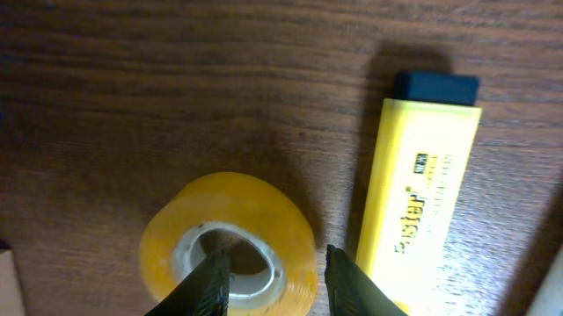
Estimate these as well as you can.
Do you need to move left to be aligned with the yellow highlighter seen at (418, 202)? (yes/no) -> no
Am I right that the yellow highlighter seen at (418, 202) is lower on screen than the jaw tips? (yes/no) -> no
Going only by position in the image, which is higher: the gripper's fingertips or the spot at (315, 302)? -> the gripper's fingertips
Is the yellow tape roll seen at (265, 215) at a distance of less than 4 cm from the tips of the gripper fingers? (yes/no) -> yes
